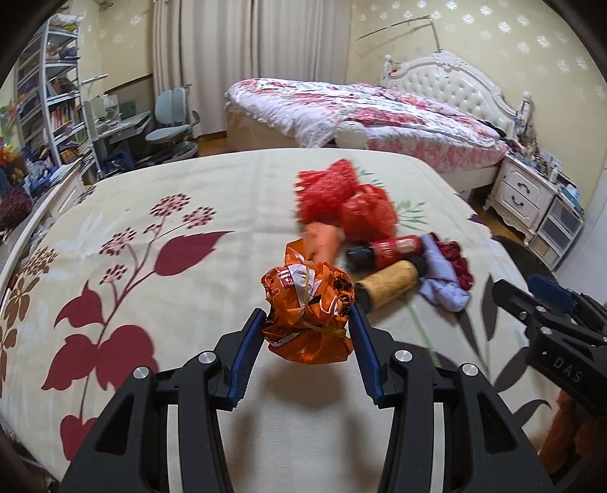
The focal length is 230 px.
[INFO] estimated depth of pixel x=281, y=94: 1.055 meters.
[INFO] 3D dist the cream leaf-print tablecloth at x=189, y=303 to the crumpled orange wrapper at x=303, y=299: 0.108 meters.
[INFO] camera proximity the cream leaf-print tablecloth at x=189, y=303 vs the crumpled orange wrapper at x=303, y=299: The crumpled orange wrapper.
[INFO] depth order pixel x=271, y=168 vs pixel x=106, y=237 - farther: Pixel x=271, y=168.
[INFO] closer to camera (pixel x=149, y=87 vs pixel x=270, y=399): Pixel x=270, y=399.
